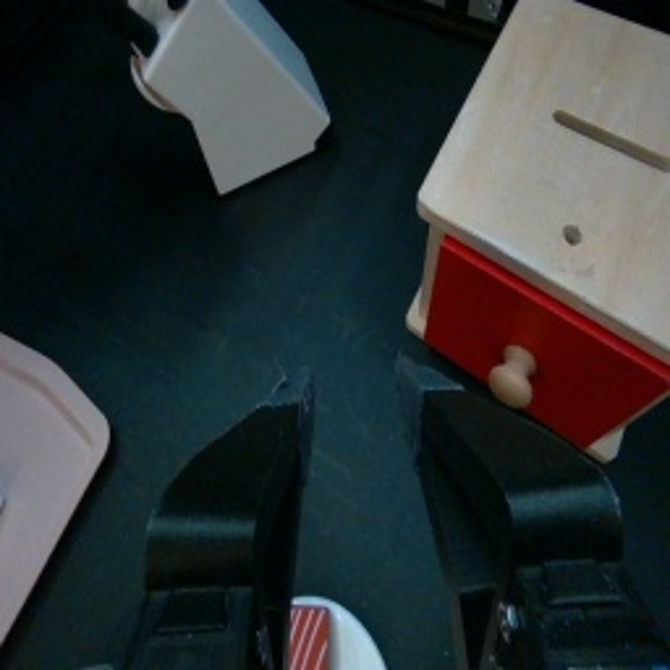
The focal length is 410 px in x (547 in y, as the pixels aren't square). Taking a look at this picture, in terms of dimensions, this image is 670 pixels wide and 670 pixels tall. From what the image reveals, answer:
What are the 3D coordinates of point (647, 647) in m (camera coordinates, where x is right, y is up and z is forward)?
(0.048, -0.036, 0.063)

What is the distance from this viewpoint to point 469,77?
1.244ft

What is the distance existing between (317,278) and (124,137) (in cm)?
24.8

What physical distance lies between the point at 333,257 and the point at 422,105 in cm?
14.5

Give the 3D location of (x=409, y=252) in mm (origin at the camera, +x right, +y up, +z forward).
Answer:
(58, 49, 318)

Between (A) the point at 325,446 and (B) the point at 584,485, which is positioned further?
(A) the point at 325,446

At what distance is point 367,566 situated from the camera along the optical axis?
245mm

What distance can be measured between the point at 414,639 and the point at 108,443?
0.221 metres

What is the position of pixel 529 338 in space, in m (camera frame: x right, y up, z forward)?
(0.104, -0.001, 0.217)

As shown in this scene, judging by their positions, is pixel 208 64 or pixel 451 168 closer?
pixel 451 168

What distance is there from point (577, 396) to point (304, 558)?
17.2cm

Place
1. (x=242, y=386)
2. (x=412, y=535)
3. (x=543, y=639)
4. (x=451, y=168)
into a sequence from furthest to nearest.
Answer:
1. (x=242, y=386)
2. (x=412, y=535)
3. (x=451, y=168)
4. (x=543, y=639)

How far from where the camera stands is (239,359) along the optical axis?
303mm

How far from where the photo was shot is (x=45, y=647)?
250mm

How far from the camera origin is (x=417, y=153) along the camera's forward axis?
1.159 ft

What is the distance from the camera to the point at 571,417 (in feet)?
0.780

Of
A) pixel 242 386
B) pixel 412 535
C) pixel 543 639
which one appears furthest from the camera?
pixel 242 386

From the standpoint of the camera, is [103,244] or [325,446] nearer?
[325,446]

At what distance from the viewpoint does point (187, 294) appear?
330 mm

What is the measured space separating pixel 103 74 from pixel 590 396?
521mm

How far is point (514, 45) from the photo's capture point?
23.8 cm

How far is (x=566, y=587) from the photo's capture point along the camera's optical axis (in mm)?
69

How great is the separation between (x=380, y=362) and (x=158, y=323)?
0.177 metres
